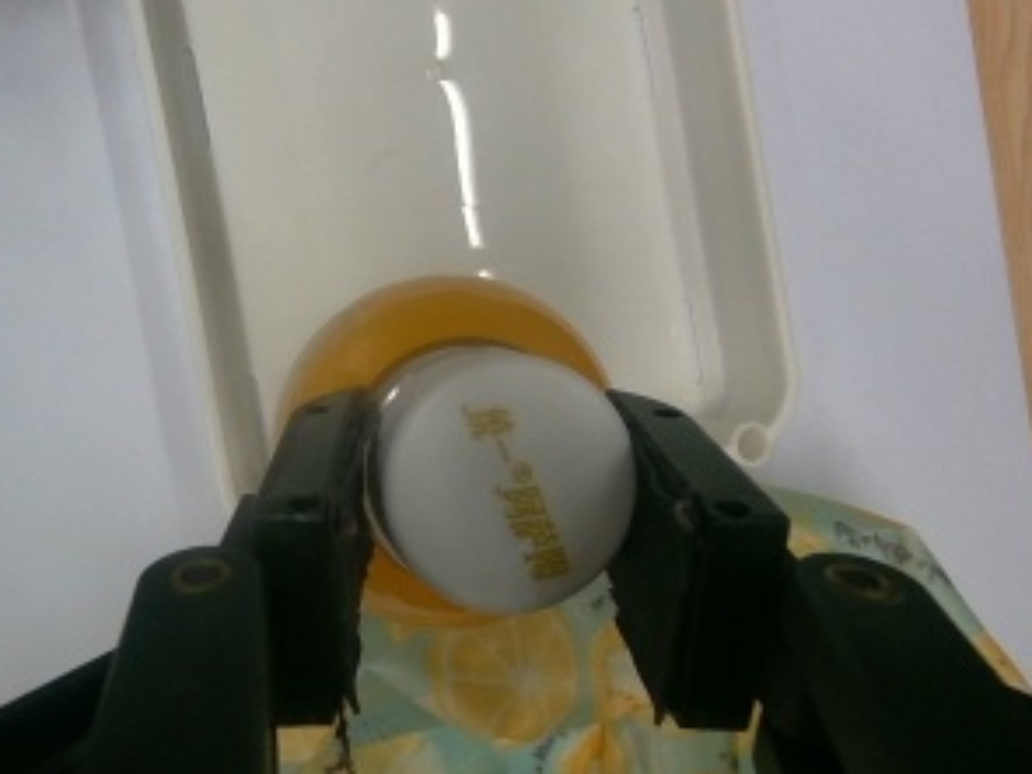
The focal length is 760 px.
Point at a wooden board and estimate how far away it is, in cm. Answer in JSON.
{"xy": [1012, 64], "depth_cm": 36.1}
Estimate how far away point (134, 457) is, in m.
0.263
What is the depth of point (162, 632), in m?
0.063
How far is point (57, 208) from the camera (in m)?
0.256
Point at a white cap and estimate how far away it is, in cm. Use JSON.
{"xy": [505, 467], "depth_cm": 9.1}
